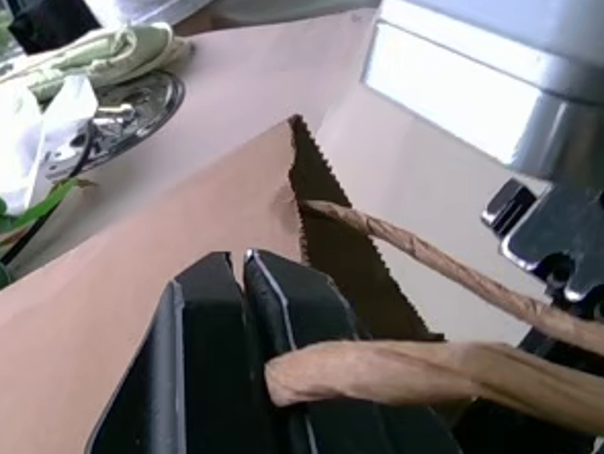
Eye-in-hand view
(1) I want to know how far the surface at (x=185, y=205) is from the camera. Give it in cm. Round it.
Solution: 17 cm
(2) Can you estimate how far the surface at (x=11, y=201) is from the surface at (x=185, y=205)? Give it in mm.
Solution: 343 mm
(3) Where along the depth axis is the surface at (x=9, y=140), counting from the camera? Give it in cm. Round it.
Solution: 53 cm
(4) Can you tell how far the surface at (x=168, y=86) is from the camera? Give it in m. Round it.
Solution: 0.66 m
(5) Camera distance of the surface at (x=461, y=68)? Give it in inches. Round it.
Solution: 4 in
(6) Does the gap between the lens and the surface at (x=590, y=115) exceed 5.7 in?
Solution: no
